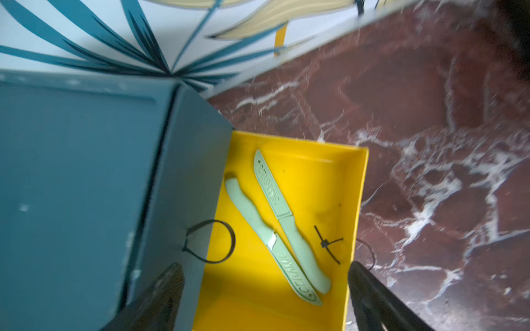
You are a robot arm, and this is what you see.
Prompt: Current distance from fingertips to the open yellow drawer near (x=355, y=186), in inches? Don't use digits.
Response: five inches

